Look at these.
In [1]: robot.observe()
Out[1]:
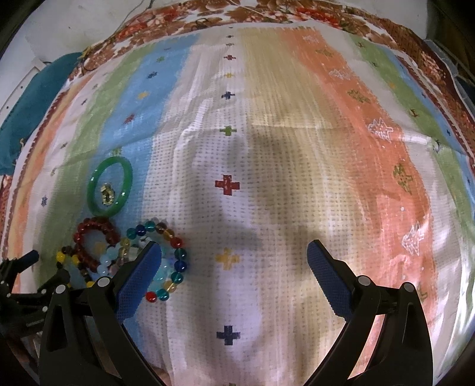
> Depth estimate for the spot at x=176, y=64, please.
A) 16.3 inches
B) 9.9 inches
B
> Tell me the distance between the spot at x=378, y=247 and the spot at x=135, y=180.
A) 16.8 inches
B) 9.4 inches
B
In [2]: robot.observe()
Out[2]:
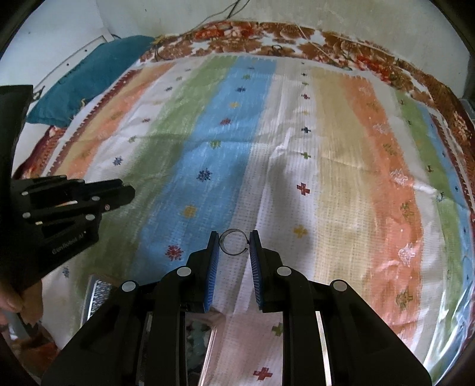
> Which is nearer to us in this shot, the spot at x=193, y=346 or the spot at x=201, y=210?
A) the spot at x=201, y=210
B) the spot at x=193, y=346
B
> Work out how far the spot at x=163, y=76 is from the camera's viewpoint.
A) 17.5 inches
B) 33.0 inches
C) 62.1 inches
A
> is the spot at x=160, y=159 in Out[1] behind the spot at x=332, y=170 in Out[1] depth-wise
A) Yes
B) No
A
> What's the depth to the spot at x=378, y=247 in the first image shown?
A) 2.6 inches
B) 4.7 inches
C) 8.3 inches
B
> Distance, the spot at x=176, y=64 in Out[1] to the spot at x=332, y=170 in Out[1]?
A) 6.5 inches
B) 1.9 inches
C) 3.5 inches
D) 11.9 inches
D
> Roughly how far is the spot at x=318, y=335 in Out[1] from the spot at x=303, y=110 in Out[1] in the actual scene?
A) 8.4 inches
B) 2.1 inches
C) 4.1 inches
A
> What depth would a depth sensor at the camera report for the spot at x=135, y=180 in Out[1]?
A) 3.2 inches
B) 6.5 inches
B
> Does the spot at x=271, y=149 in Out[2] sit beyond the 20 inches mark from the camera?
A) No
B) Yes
A
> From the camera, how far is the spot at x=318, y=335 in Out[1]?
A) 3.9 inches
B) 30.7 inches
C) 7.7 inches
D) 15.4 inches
A
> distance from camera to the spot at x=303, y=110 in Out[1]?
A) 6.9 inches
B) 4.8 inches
A
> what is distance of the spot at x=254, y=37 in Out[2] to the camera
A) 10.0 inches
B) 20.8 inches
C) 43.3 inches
B
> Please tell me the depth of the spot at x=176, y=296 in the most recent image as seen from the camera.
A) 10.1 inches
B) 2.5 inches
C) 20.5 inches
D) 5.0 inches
B
